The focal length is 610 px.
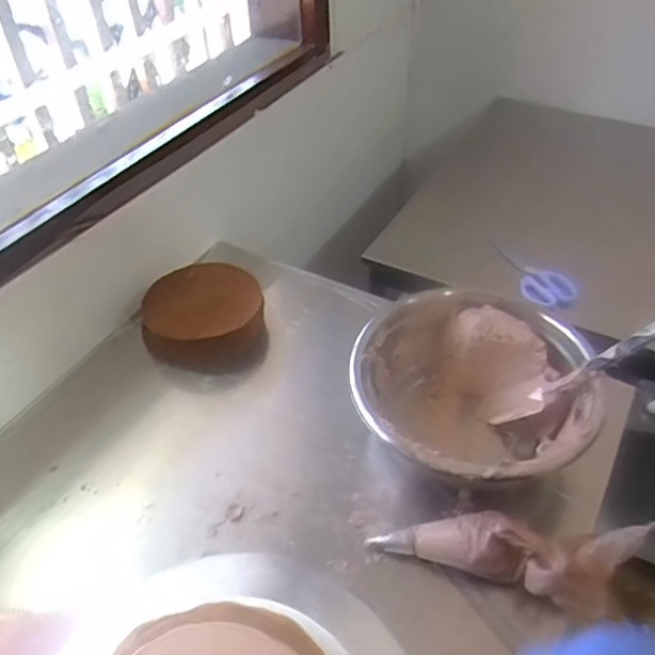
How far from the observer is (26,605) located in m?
0.62

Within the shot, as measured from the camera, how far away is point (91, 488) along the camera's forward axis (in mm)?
711

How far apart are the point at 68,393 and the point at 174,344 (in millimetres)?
147

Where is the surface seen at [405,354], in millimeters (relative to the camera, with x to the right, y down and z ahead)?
(101, 35, 791)

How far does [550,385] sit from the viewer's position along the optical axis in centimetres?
70.5

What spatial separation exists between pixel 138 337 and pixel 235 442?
0.825ft

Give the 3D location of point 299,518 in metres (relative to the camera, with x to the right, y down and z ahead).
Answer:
(-0.031, 0.212, 0.677)

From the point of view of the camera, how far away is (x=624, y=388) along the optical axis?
2.613 feet

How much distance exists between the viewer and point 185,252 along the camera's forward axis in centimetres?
109.3

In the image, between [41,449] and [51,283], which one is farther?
[51,283]

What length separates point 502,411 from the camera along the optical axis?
0.77 meters

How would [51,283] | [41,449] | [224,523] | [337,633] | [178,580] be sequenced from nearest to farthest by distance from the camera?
[337,633]
[178,580]
[224,523]
[41,449]
[51,283]

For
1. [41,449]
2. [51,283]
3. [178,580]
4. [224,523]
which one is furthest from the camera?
[51,283]

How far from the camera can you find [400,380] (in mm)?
789

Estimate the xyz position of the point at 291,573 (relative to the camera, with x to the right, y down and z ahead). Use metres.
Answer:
(-0.029, 0.200, 0.498)

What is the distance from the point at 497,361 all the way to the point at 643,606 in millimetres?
962

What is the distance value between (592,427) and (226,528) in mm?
399

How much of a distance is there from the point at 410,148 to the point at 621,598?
46.74 inches

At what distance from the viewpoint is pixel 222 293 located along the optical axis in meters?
0.86

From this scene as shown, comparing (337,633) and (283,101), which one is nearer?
(337,633)

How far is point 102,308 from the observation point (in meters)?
1.06

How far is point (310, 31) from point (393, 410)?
754 mm

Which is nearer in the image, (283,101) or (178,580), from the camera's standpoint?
(178,580)
